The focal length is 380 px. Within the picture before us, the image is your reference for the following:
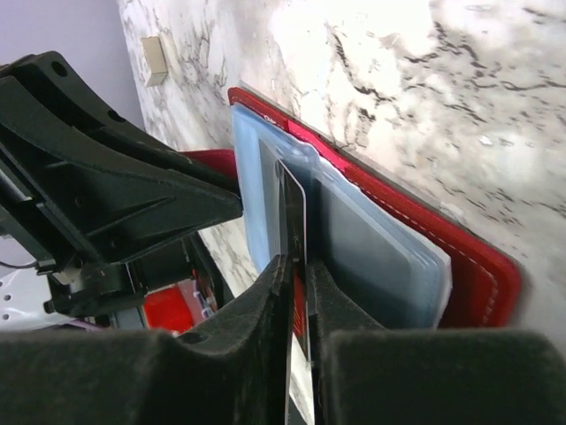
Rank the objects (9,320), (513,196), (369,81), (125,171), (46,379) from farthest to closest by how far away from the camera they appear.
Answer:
1. (9,320)
2. (125,171)
3. (369,81)
4. (513,196)
5. (46,379)

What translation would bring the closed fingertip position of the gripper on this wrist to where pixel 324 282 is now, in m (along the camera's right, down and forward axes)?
(0.005, 0.000, -0.039)

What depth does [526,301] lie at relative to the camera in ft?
0.253

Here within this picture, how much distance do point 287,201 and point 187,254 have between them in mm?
333

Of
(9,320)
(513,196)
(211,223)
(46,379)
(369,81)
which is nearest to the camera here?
(46,379)

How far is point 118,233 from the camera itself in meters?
0.211

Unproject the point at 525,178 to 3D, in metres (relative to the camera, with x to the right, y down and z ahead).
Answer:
(0.047, -0.007, 0.070)

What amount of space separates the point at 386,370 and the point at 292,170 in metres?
0.119

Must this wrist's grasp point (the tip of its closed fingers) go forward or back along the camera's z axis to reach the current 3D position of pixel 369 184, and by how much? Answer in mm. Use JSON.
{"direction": "back", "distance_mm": 36}

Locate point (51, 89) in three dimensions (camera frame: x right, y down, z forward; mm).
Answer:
(-111, -59, 193)

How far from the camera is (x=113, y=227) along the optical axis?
20.4 cm

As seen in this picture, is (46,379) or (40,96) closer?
(46,379)

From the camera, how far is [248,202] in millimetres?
199

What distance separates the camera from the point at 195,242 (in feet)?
1.460

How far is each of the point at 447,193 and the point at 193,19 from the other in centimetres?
20.5

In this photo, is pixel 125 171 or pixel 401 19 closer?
pixel 401 19

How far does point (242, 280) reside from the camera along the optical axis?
308 millimetres

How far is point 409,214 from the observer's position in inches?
3.91

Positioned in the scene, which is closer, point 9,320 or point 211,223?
point 211,223

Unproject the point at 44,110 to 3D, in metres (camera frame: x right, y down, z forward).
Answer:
(-0.108, -0.046, 0.182)

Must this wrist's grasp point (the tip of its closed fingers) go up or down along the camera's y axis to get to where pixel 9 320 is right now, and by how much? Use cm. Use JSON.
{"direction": "down", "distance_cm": 8.4}

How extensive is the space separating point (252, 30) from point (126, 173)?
0.288 feet

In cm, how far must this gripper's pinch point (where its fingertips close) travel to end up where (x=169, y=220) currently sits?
9.1

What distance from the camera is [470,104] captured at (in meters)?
0.077

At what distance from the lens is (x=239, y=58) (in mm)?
186

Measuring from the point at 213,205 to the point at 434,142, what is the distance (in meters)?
0.139
